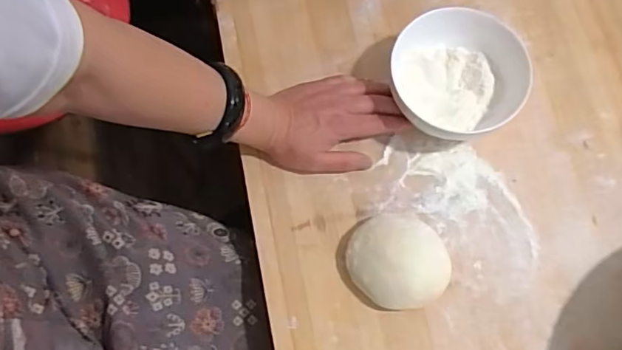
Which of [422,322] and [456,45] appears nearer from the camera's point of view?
[422,322]

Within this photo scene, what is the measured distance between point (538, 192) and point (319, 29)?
282 mm

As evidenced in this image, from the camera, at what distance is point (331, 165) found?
52.8 cm

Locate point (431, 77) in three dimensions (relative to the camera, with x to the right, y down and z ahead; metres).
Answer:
(0.122, -0.099, 0.559)

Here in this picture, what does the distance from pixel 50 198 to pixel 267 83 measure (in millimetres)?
241

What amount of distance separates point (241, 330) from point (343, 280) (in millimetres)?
121

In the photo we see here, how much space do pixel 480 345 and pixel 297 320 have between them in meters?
0.167

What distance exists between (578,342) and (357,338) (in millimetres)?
200

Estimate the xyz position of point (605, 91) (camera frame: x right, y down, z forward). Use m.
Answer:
(0.304, -0.086, 0.567)

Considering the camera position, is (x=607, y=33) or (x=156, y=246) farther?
(x=607, y=33)

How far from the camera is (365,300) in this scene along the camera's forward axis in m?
0.502

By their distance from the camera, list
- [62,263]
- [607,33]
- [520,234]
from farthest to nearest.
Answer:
[607,33], [520,234], [62,263]

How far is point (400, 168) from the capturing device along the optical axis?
0.540 meters

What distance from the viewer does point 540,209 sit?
53.2 cm

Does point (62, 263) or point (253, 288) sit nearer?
point (62, 263)

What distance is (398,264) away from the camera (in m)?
0.478

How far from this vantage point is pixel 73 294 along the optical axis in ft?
1.566

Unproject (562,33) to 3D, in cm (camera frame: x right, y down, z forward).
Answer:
(26.9, -15.1, 58.8)

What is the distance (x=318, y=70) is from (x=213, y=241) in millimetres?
207

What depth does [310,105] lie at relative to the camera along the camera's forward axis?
1.723 ft

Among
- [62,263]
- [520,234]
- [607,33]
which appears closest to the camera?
[62,263]

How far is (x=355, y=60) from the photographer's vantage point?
0.580 metres

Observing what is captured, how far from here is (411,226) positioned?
48.4 cm
